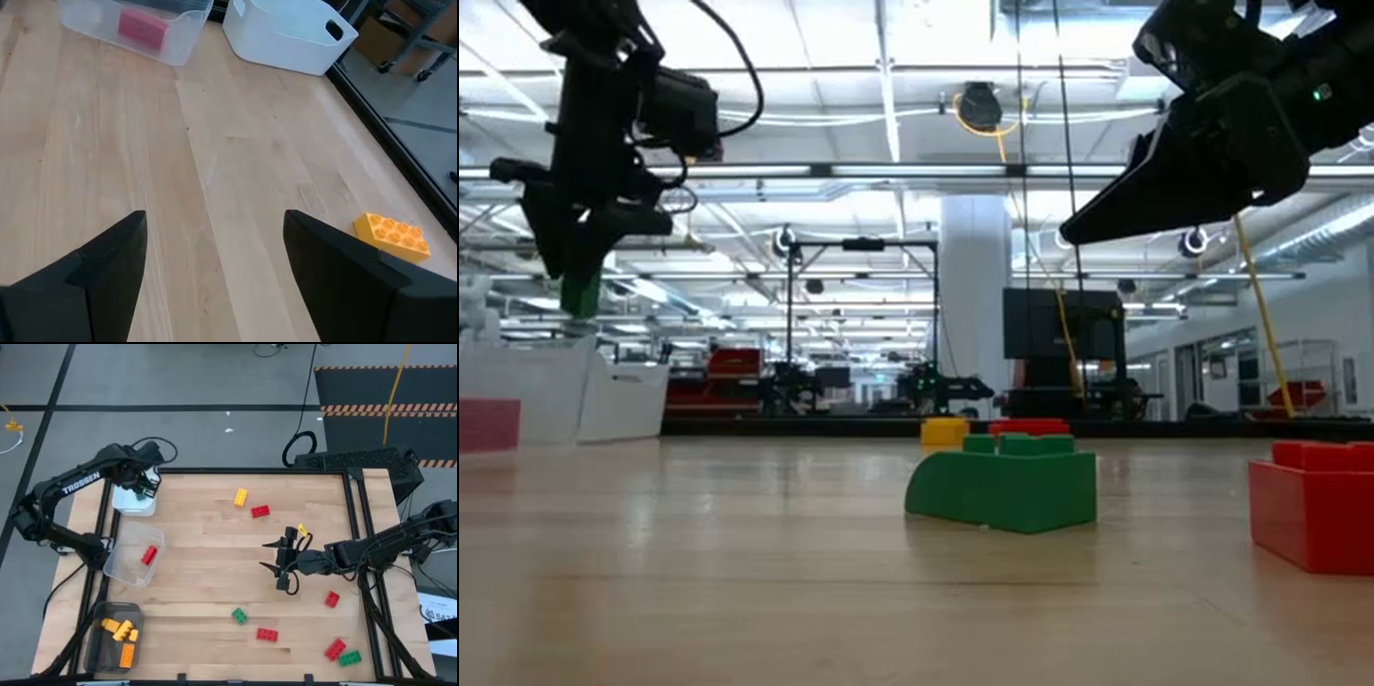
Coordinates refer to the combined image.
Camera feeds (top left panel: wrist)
Query: Which direction, left or right, aligns the end effector with the yellow block @ (392, 234)? Tell me briefly.
Result: Right, I think.
Query: How far past the fingertips, in the pointing direction, is the yellow block @ (392, 234)? Tell me briefly.
Result: 151 mm more.
Query: In the image seen by the wrist camera, must the arm shift upward or downward to aim at the yellow block @ (392, 234)? Tell me briefly.
Result: Down, as the camera sees it.
